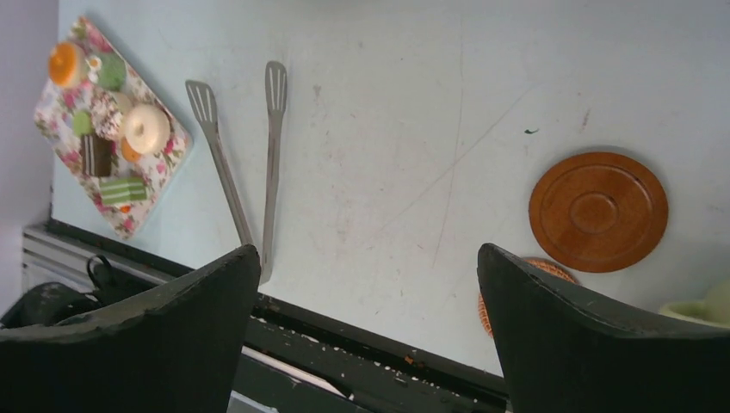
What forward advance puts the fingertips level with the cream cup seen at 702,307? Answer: About 49mm, forward only.
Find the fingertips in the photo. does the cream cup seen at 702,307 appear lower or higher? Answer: In the photo, the cream cup seen at 702,307 appears lower than the fingertips.
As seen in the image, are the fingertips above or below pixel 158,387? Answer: The fingertips appear above pixel 158,387 in the image.
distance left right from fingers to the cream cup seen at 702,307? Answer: 281mm right to line up with the cream cup seen at 702,307.
